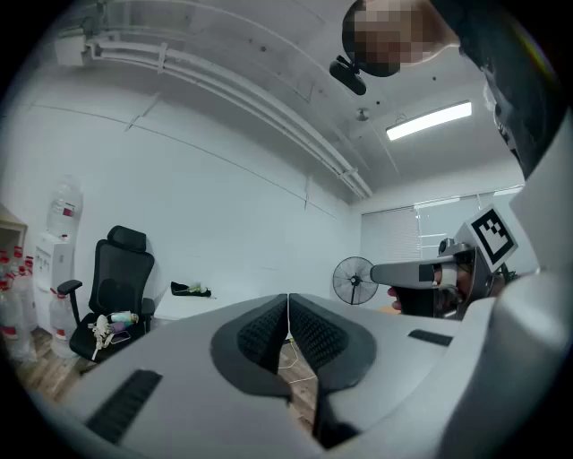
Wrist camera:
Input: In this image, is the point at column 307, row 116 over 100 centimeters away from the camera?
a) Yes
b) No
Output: a
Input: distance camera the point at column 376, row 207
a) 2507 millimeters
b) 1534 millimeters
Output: a
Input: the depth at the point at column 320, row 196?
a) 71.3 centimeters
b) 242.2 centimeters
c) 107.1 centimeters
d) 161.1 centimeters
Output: b
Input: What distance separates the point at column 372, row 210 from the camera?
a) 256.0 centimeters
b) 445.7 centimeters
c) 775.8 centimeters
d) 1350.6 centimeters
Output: a
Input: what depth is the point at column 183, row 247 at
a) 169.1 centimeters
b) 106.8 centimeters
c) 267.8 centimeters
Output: b
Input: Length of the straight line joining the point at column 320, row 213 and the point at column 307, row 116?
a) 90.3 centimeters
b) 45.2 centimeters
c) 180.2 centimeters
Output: c
